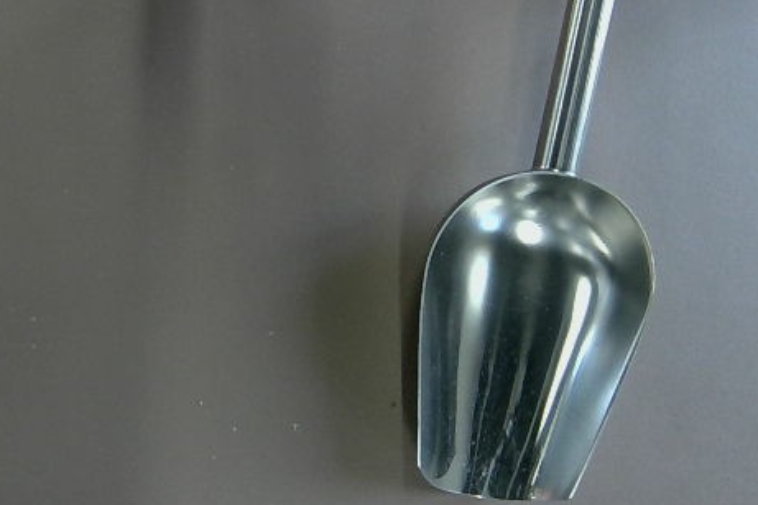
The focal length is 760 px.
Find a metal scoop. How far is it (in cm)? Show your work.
Location: (538, 278)
Endpoints: (460, 203), (652, 257)
Size in pixels = sqrt((652 - 460)^2 + (257 - 203)^2) = 199 px
Real size ≈ 8.3 cm
Depth = focal length * real size / size in pixels = 760 * 8.3 / 199 = 31.7 cm
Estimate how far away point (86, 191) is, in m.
0.35
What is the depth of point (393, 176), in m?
0.36
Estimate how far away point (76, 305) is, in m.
0.34
